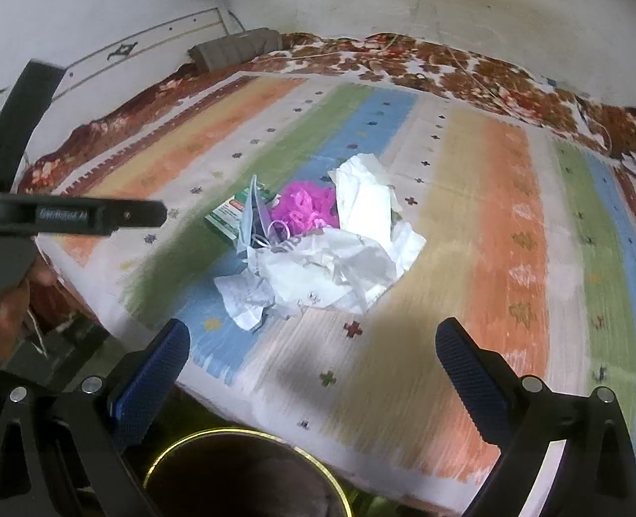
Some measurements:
Query: Can you tell me whether the surface at (345, 131) or the surface at (252, 419) is closer to the camera? Return JSON.
Result: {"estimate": "surface at (252, 419)"}
Query: Please tell me the depth of the surface at (183, 52) as seen from the camera. Report lengths in centimetres. Return JSON.
Result: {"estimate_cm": 102.2}
Query: how far away is the surface at (363, 330) from the camera in this shot
Report lengths in centimetres. Return JSON.
Result: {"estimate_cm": 31.8}
Query: Estimate how far from the lens the surface at (150, 125) is. Report lengths in centimetres. Return JSON.
Result: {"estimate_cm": 71.9}
Query: Let me check the distance from the surface at (252, 419) to the surface at (345, 131). Report lengths in centimetres. Return JSON.
Result: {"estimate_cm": 55.4}
Query: What's the camera depth reading for the surface at (470, 196)? Report lengths in centimetres. Return JSON.
Result: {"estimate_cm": 45.7}
